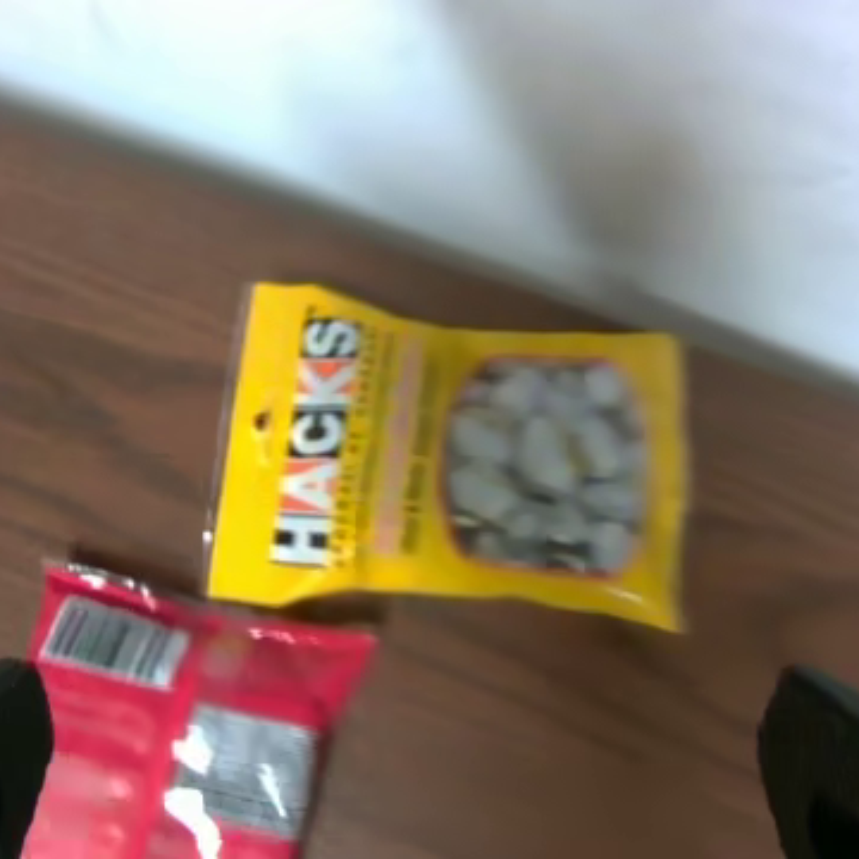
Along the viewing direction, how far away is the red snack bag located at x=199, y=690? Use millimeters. 242 millimeters.
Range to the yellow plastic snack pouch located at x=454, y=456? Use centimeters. 26.9 centimeters.
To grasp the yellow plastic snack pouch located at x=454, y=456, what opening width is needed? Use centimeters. 9.9 centimeters.
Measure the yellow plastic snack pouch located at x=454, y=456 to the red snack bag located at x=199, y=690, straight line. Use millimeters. 112 millimeters.
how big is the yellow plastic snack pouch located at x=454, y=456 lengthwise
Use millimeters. 162 millimeters.
